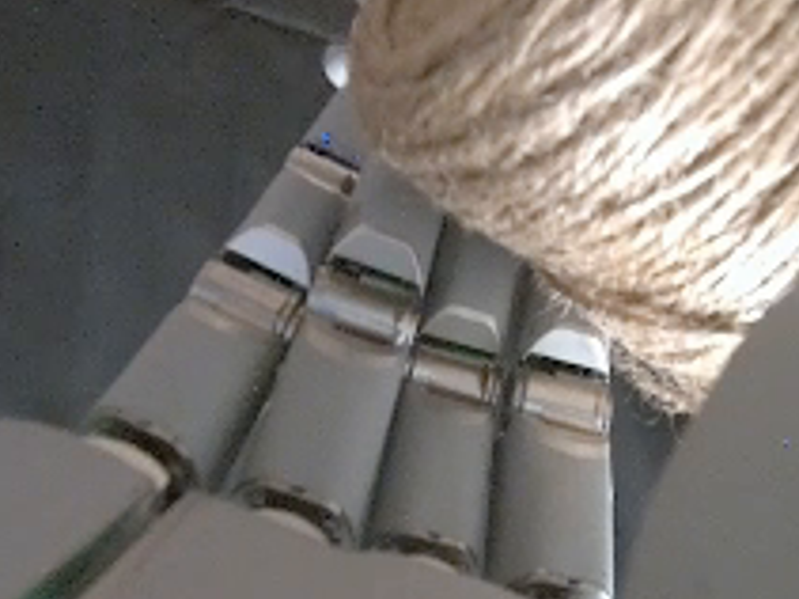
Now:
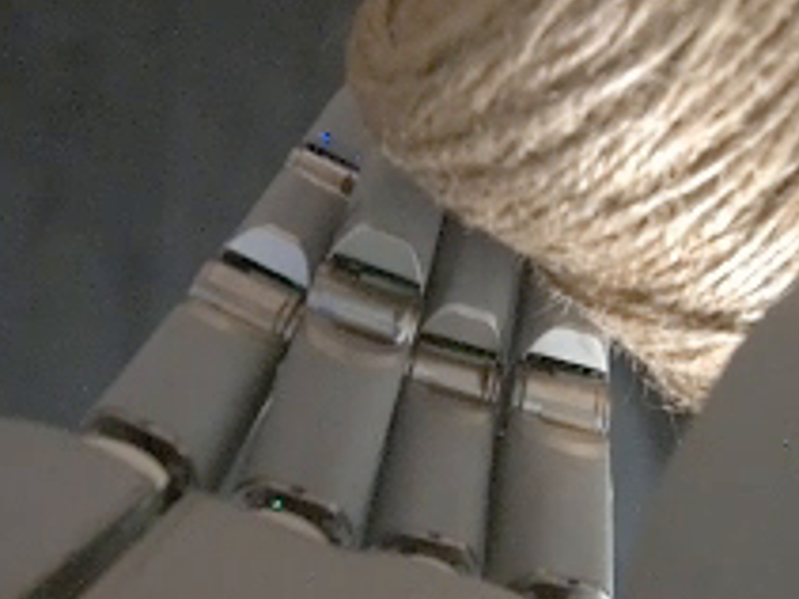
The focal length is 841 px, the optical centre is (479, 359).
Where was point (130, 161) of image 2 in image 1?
[43, 318]
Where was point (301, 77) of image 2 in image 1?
[214, 230]
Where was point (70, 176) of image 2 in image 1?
out of view
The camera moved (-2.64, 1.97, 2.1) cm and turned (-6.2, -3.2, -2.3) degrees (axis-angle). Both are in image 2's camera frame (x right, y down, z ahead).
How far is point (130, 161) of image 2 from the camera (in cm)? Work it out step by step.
Match in image 1: (43, 318)
Lens distortion: small, but non-square pixels can throw off triangulation
Depth by eye ~ 49.2 cm
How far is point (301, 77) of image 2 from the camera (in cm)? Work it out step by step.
Match in image 1: (214, 230)
Lens distortion: small, but non-square pixels can throw off triangulation
Depth by eye ~ 52.8 cm
